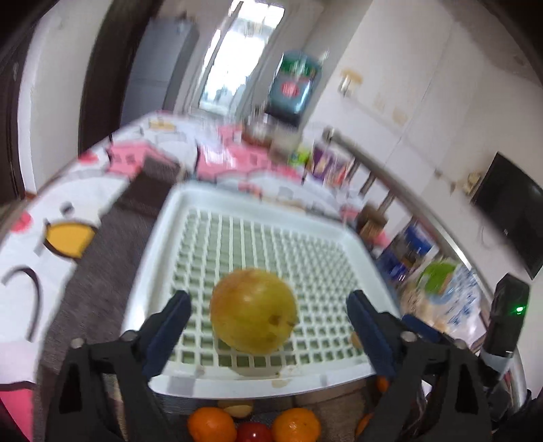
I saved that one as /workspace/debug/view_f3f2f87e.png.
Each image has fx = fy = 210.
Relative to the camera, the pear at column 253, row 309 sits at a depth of 5in.
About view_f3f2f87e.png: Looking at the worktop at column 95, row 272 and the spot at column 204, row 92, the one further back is the spot at column 204, row 92.
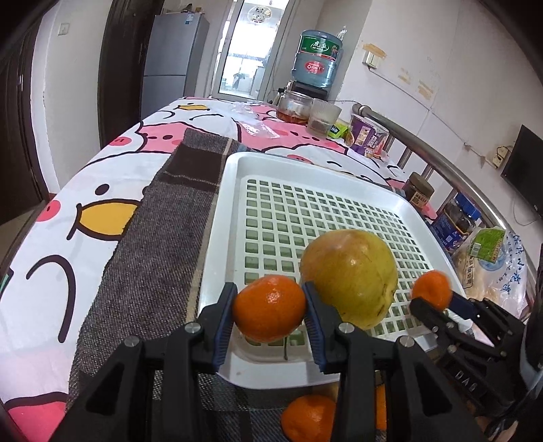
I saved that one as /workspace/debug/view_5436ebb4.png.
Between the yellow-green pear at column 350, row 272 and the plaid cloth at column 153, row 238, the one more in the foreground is the yellow-green pear.
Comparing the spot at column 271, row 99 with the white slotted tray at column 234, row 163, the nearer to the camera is the white slotted tray at column 234, row 163.
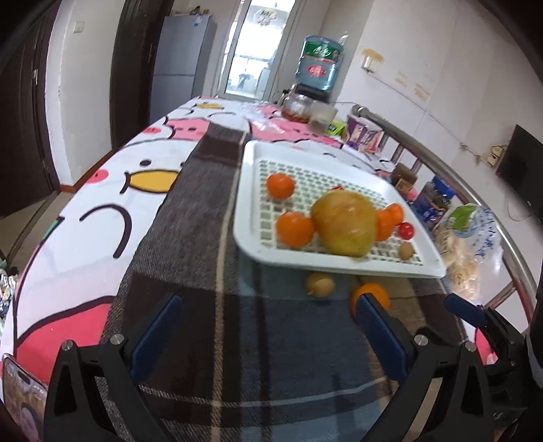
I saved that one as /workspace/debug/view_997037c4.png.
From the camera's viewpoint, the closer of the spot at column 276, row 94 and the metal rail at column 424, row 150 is the metal rail at column 424, row 150.
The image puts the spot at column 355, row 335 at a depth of 7in.
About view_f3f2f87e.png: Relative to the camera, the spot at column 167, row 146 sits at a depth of 17in.
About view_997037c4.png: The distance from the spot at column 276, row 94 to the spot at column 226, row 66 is 33in.
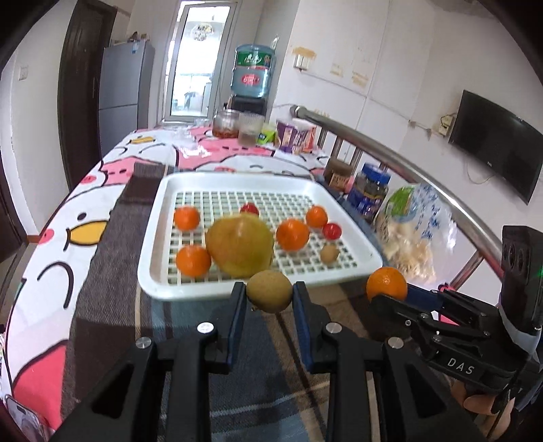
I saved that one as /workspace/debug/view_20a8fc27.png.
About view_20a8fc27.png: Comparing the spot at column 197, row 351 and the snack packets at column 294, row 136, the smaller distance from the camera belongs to the spot at column 197, row 351.
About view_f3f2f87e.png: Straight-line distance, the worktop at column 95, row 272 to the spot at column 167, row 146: 15in.
